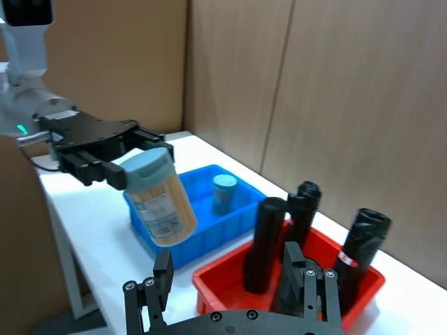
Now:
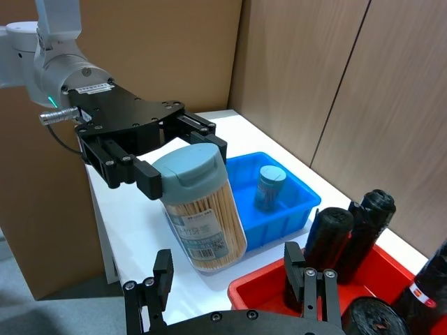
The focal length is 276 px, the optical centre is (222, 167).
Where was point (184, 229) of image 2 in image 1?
[146, 212]
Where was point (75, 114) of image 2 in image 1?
[46, 137]
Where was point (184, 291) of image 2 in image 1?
hidden
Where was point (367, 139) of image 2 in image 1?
[301, 144]
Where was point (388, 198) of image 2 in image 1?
[315, 186]
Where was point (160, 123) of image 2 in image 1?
[120, 137]
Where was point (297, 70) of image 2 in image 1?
[239, 90]
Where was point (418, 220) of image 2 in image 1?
[349, 206]
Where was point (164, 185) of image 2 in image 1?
[127, 178]
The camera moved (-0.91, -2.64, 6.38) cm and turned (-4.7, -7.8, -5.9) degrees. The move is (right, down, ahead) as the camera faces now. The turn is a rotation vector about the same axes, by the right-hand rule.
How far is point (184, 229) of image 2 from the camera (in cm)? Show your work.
Same point in image 1: (146, 212)
Lens distortion: small
With the camera's turn undone = (146, 212) rotated by (4.7, 7.8, 5.9) degrees = (183, 182)
Shift in y = 182 − 229 = -47 px
Pixels from centre = 182 − 167 = 15 px
Depth = (focal length × move down − pixels from centre × move ahead) / shift = (276 × (-2.64) − 15 × 6.38) / (-47) = (-728.64 − 95.7) / (-47) = -824.34 / (-47) = 17.5 cm
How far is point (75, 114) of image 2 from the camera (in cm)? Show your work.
Same point in image 1: (46, 137)
Lens distortion: small
With the camera's turn undone = (46, 137) rotated by (4.7, 7.8, 5.9) degrees = (98, 102)
Shift in x = 98 − 75 = 23 px
Pixels from centre = 98 − 222 = -124 px
Depth = (focal length × move right − pixels from centre × move ahead) / shift = (276 × (-0.91) − (-124) × 6.38) / 23 = (-251.16 − (-791.12)) / 23 = 539.96 / 23 = 23.5 cm
